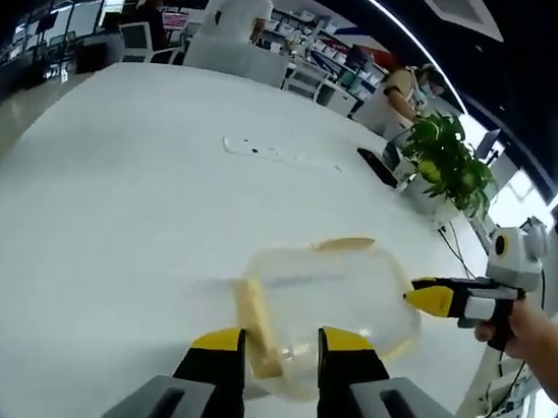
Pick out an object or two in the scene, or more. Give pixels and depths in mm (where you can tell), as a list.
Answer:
- clear plastic food container (328,307)
- potted plant (446,164): 486 mm
- white table (113,202): 190 mm

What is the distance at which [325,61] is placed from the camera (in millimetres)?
3933

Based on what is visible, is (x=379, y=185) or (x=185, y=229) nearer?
(x=185, y=229)

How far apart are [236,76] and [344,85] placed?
3980mm

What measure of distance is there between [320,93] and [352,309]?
11.083 ft

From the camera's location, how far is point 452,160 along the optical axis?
47.1 cm

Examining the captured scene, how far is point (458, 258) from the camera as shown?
0.55 m

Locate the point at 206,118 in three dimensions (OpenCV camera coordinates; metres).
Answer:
(-0.147, -0.186, 0.394)

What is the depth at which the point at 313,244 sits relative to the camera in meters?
0.28

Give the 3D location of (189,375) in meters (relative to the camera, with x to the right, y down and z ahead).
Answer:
(-0.033, 0.059, 0.055)

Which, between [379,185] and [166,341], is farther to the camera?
[379,185]

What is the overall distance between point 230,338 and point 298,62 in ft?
10.55

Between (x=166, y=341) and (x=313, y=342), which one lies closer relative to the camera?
(x=166, y=341)

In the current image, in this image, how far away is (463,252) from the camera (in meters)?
0.63

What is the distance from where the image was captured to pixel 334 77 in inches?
152.83

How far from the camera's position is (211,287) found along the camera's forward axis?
0.18 m

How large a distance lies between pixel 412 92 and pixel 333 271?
4.770 ft

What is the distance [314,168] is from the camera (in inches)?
16.78
